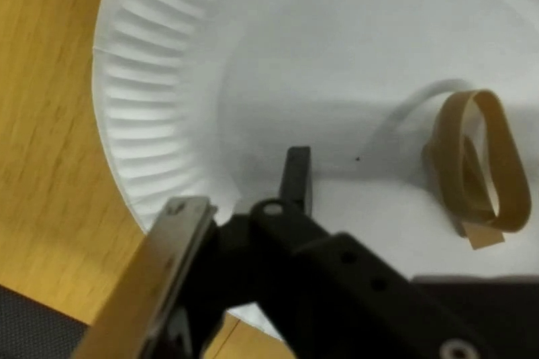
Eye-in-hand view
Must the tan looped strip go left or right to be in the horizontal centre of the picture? left
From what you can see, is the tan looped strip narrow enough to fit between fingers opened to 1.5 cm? no
